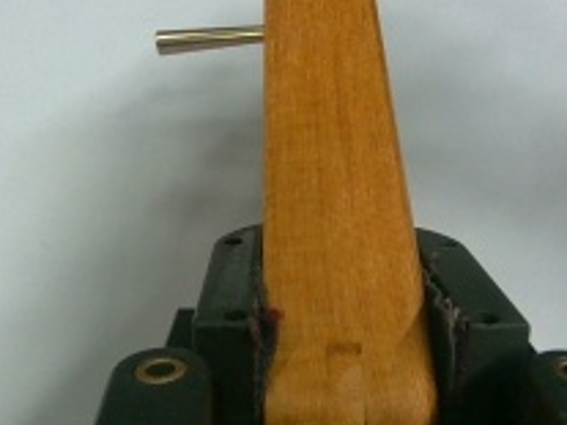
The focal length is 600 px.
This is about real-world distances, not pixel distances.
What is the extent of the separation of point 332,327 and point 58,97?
0.206m

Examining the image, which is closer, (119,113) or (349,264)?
(349,264)

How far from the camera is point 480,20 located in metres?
0.332

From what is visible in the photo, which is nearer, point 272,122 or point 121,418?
point 121,418

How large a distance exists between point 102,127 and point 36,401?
0.111 m

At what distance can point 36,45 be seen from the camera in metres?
0.258

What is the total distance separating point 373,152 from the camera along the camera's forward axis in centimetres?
9.0

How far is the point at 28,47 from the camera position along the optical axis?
25.6cm

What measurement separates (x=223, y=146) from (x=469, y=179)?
108mm

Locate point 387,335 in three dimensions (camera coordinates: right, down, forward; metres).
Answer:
(0.013, 0.015, 0.073)

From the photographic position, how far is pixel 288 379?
0.070 meters

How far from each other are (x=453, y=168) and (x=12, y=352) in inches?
7.49

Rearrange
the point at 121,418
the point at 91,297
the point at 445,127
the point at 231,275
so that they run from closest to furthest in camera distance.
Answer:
the point at 121,418 → the point at 231,275 → the point at 91,297 → the point at 445,127

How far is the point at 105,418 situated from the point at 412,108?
0.796 ft

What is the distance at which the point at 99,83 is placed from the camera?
252 millimetres

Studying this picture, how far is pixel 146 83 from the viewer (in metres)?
0.257

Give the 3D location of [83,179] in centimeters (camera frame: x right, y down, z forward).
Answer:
(-7.5, -1.2, 22.3)

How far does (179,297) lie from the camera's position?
0.203 metres

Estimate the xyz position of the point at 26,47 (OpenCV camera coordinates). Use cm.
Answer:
(-10.9, -6.9, 25.6)

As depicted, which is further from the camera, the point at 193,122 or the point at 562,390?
the point at 193,122

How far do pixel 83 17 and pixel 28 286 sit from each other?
13.6cm

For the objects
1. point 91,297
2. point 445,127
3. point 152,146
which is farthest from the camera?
point 445,127

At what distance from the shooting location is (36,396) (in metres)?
0.175
